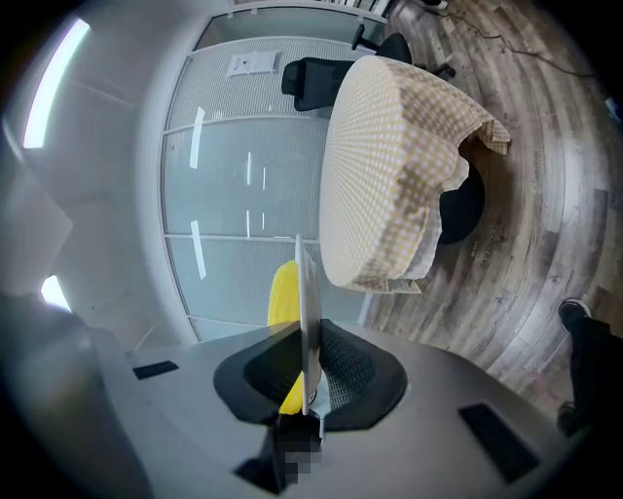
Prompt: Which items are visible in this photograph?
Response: A table with a checkered cloth, a black office chair, frosted glass panels, ceiling lights, a bright yellow item, a flat pale object, a gripper and part of a person are visible.

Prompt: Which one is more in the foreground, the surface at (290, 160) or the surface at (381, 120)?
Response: The surface at (381, 120) is in front.

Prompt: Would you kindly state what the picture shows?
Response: The picture shows a gripper with a flat, pale object between its jaws in a room containing a cloth-covered table and a black office chair.

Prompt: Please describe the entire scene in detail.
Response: The photograph is a sideways, wide-angle view of a room with a wood-patterned floor, frosted glass panels and bright ceiling lights. A table covered with a checkered cloth stands near a black office chair. In the foreground, a gripper with black jaws holds a flat, pale object, with something bright yellow beside it.

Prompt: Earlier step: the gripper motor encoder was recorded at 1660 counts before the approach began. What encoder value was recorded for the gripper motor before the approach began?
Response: The recorded encoder value was 1660 counts.

